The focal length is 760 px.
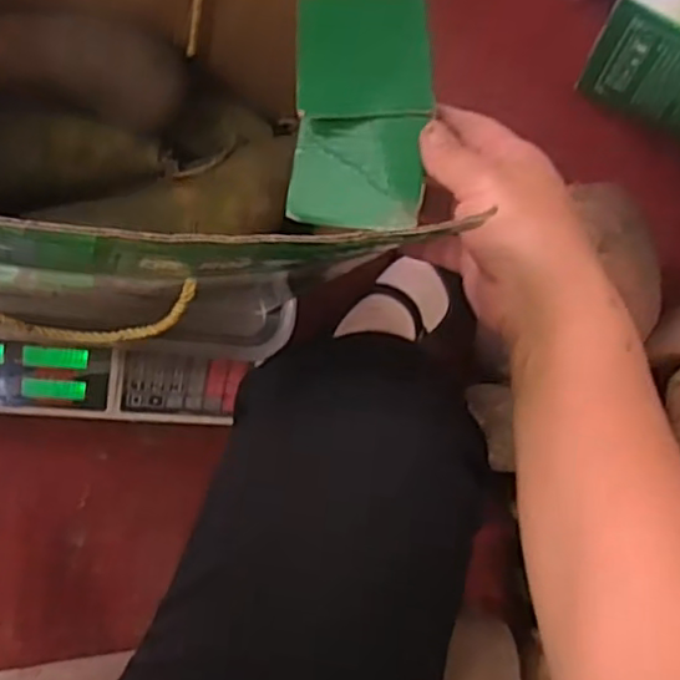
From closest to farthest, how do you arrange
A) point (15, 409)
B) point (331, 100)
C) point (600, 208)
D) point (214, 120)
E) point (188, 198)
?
point (331, 100), point (188, 198), point (214, 120), point (15, 409), point (600, 208)

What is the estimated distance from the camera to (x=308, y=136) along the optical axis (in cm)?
41.9

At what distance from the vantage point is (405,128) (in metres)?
0.410

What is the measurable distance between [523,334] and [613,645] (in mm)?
129

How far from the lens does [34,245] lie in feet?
1.395

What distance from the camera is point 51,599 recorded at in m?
0.663

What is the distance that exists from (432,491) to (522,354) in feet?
0.241

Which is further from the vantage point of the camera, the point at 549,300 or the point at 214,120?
the point at 214,120

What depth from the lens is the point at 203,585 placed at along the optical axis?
385 millimetres

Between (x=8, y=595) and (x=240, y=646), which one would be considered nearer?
(x=240, y=646)

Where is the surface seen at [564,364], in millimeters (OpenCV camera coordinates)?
(90, 10, 342)

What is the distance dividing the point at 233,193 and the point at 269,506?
21.9 centimetres

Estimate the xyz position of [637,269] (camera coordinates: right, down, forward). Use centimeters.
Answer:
(27.0, -6.5, 78.5)

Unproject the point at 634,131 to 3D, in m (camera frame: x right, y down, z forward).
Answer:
(0.306, -0.224, 0.900)

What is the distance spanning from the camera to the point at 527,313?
14.14 inches

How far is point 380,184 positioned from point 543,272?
100 millimetres

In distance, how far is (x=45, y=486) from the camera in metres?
0.667

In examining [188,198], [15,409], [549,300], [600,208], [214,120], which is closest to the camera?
[549,300]

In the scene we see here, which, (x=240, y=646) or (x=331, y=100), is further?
(x=331, y=100)

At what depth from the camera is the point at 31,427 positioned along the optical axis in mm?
659

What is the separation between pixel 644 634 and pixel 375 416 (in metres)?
0.138

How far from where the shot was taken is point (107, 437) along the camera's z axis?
700 mm

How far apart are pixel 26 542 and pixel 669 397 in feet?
2.102
